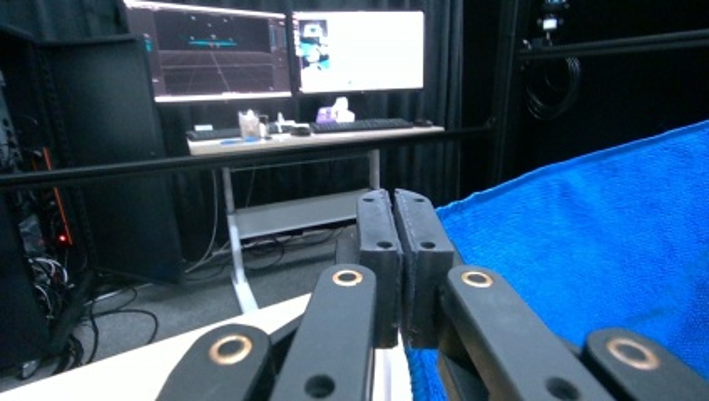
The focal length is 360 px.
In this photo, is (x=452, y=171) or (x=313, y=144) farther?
(x=452, y=171)

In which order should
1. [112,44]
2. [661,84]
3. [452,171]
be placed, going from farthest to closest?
[452,171], [112,44], [661,84]

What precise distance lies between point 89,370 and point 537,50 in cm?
147.4

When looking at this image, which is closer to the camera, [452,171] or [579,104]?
[579,104]

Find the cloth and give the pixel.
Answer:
(586, 243)

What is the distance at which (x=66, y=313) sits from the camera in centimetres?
137.0

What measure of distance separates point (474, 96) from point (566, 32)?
1.207 feet

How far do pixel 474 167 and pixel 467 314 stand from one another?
155.2 cm

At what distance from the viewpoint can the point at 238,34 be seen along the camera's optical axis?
1458 millimetres

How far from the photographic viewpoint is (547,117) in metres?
1.400

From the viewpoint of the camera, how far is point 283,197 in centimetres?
210.7

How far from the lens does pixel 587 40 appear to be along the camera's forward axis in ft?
4.019

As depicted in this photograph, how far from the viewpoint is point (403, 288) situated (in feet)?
0.284

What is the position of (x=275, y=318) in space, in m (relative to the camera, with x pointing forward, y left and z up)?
(0.497, 0.107, -0.163)

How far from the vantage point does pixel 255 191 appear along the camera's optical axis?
79.55 inches

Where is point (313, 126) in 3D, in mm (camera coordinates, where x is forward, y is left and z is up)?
(1473, 160, 300)

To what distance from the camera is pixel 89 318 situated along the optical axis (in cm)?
151.1

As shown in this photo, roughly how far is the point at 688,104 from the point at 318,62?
1.312 meters
